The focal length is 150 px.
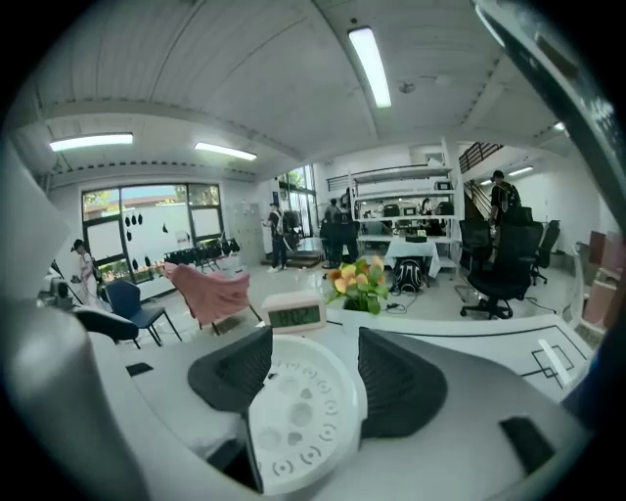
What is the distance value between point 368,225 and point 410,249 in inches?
70.99

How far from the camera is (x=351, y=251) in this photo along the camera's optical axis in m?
2.338

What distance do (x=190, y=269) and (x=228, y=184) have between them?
3.782m

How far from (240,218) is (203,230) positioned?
1058 mm

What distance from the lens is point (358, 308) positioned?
255 millimetres

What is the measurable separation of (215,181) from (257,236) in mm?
1996

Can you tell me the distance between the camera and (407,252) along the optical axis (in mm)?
1905

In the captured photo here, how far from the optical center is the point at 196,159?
8.280 feet

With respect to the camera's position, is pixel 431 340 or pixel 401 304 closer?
pixel 431 340

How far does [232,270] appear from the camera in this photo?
313.9 centimetres

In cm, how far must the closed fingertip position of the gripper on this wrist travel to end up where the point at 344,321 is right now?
19.4

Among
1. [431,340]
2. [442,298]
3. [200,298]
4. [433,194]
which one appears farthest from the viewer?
[433,194]

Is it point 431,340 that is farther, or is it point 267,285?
point 267,285

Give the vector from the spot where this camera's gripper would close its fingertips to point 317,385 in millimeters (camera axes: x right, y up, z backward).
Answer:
(13, -140, -71)

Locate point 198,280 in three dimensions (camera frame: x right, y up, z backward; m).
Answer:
(-0.952, -0.209, -1.030)

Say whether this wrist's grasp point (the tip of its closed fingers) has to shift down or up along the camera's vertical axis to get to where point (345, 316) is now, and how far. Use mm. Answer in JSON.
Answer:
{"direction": "down", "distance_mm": 64}

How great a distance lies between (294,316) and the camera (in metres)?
0.296

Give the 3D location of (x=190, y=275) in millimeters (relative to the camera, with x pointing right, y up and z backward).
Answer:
(-992, -164, -982)

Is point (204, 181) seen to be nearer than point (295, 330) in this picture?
No

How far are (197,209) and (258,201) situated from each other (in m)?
1.961

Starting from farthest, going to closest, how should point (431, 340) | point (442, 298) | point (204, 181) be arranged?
1. point (204, 181)
2. point (442, 298)
3. point (431, 340)

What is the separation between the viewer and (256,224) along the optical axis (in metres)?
4.151

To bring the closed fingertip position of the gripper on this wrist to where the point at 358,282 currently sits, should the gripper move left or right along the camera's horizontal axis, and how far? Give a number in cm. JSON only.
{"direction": "right", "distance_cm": 8.6}

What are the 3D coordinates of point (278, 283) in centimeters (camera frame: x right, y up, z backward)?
(-66.2, -53.5, -272.3)

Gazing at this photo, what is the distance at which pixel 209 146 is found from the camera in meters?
1.762

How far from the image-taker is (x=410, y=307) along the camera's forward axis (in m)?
1.502

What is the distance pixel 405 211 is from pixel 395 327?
2.813 meters
